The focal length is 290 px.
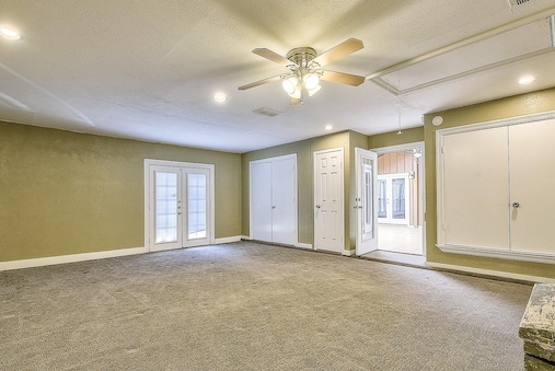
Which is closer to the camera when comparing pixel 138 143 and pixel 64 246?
pixel 64 246

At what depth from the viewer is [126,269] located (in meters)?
4.62

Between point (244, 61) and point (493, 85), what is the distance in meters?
3.07

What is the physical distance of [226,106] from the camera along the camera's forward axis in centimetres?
428

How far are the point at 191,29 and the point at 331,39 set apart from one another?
1173 mm

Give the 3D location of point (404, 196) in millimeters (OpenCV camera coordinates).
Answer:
(4928, 465, 11793)

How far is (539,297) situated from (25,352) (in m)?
3.63

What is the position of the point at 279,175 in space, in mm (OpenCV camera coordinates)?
(32, -223, 7302)

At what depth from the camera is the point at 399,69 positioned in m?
3.26

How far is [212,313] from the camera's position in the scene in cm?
281

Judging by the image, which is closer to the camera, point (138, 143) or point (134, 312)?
point (134, 312)

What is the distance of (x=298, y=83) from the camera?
111 inches

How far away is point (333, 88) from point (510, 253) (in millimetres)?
3246

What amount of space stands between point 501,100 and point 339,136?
2.60 m

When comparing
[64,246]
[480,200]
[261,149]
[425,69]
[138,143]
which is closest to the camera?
[425,69]

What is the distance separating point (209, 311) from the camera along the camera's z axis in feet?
9.40

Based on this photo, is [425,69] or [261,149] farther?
[261,149]

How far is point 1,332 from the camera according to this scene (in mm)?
2351

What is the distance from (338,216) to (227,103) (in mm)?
3232

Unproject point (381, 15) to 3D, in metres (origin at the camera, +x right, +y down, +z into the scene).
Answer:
(0.78, -1.27, 2.34)

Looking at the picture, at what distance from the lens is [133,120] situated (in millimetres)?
4872

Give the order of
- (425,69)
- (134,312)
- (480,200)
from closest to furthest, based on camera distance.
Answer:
(134,312) < (425,69) < (480,200)

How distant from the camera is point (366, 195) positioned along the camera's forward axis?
21.0ft
